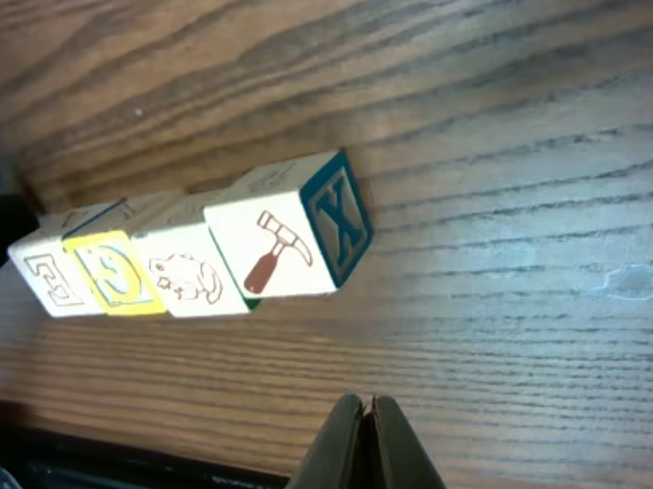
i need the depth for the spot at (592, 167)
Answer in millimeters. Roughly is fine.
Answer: 121 mm.
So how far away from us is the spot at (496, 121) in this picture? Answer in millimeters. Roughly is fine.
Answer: 125 mm.
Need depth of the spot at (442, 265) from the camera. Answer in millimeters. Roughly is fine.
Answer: 153 mm.
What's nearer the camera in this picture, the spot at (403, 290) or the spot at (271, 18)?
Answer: The spot at (271, 18).
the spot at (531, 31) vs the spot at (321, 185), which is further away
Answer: The spot at (321, 185).
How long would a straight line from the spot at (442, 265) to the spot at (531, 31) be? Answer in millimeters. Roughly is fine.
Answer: 69 mm.
